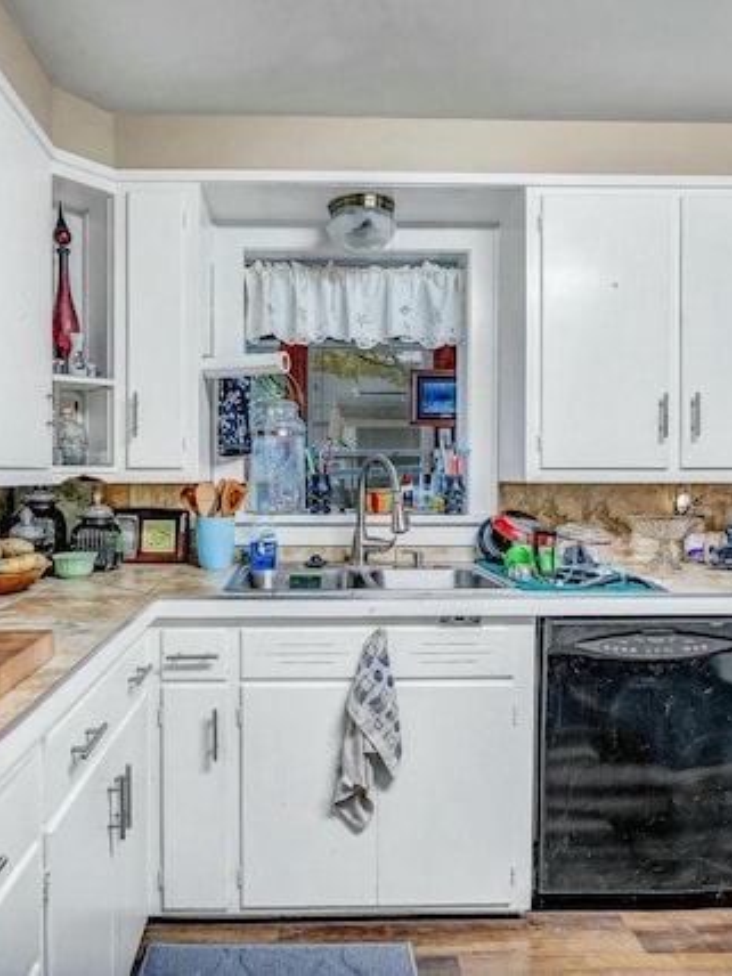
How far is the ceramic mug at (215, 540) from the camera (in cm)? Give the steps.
Edges: (215, 516), (215, 571)
Real size ~ 18.7 cm
Size in pixels = 571 - 516 = 55 px
Focal length ~ 720 px
Depth = focal length * real size / size in pixels = 720 * 18.7 / 55 = 244.8 cm
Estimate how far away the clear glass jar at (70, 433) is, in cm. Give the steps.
Edges: (72, 401), (72, 466)
Real size ~ 22.0 cm
Size in pixels = 466 - 401 = 65 px
Depth = focal length * real size / size in pixels = 720 * 22.0 / 65 = 243.7 cm
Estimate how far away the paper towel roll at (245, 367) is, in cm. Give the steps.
Edges: (201, 367), (289, 362)
Real size ~ 30.1 cm
Size in pixels = sqrt((289 - 201)**2 + (367 - 362)**2) = 88 px
Depth = focal length * real size / size in pixels = 720 * 30.1 / 88 = 246.3 cm
